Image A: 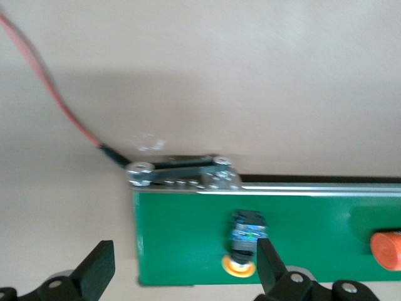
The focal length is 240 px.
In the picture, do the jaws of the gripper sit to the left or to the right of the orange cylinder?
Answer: Left.
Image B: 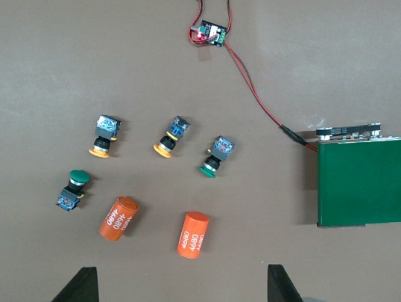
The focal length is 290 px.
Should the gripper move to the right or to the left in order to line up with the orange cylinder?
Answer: Left.
